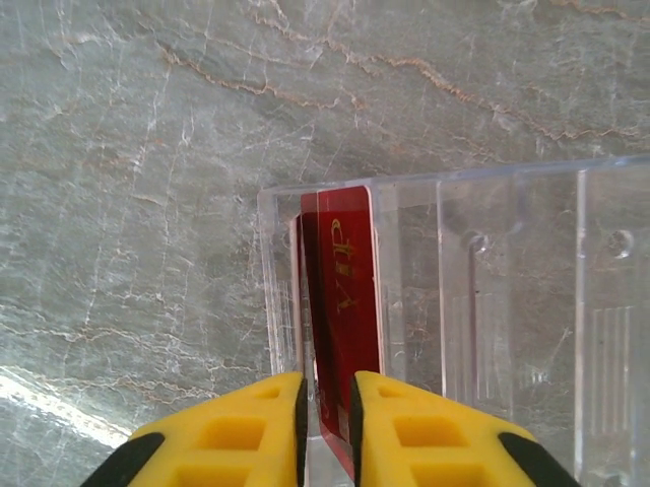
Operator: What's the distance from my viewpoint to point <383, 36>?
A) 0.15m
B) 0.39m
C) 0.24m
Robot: A
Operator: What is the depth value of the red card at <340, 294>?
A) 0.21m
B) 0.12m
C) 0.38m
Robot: B
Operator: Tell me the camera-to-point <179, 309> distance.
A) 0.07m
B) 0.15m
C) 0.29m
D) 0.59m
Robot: B
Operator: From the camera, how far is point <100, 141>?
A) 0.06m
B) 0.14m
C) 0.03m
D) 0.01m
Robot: B
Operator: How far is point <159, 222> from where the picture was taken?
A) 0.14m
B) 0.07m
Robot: A
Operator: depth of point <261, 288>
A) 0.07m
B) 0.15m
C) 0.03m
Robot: B
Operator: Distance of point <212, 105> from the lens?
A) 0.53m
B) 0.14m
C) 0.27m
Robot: B
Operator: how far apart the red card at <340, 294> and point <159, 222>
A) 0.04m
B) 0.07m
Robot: B
